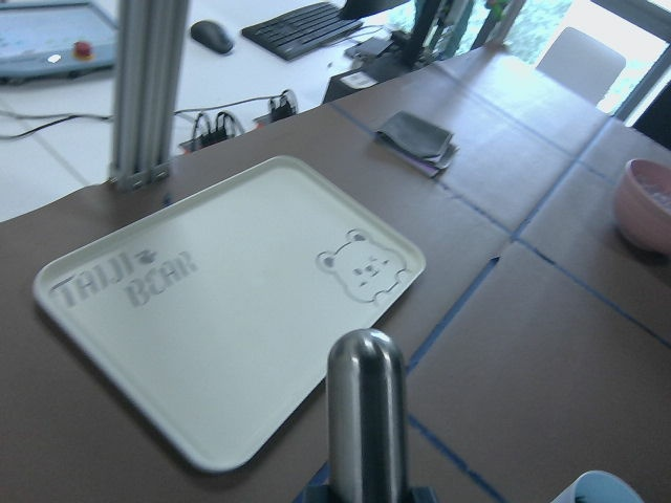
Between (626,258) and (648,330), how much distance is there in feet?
0.472

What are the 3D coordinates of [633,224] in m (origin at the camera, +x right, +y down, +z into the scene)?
(0.464, -0.046, 0.759)

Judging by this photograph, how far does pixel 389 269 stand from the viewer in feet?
1.959

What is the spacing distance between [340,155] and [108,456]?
20.08 inches

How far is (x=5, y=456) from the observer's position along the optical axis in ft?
1.143

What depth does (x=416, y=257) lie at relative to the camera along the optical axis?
0.623 m

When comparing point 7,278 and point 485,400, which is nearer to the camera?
point 7,278

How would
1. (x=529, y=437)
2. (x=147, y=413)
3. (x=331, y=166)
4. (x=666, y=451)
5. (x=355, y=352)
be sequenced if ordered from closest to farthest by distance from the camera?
(x=355, y=352) → (x=147, y=413) → (x=529, y=437) → (x=666, y=451) → (x=331, y=166)

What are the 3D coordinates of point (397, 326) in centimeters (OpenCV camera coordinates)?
(6.8, 7.9, 53.7)

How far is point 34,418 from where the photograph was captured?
37.1 cm

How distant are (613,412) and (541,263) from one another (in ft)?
0.740

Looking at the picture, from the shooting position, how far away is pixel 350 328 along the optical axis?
519mm

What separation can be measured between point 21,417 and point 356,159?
1.749 ft

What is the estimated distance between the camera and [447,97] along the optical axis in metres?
0.974

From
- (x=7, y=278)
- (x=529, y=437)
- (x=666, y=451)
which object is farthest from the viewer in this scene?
(x=666, y=451)

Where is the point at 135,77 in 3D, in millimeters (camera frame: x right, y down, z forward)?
(-191, -169, 464)

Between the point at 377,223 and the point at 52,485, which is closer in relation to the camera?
the point at 52,485

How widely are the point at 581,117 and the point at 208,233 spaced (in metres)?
0.922

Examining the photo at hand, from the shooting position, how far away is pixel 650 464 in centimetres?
50.7

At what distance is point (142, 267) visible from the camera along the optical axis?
0.491 m

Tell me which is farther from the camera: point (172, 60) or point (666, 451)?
point (666, 451)

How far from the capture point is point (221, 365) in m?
0.444

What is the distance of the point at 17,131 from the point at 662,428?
0.980 m
